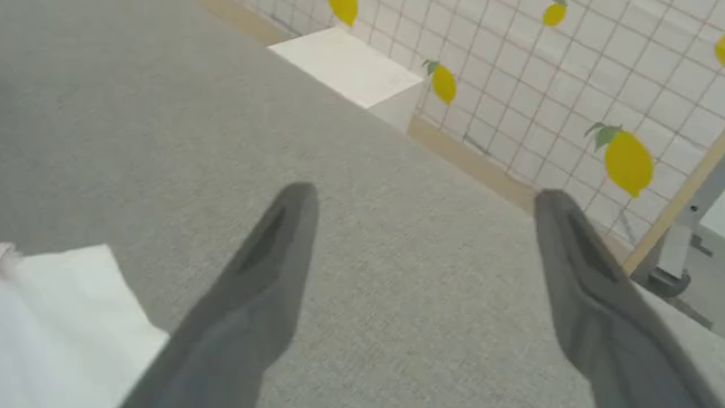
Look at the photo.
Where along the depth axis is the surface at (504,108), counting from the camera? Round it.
91 cm

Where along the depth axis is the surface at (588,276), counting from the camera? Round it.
8 cm

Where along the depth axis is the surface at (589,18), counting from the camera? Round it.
76 cm

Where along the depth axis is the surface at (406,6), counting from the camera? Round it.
94 cm

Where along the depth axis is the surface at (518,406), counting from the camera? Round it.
28 cm

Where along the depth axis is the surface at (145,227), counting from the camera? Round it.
31 cm

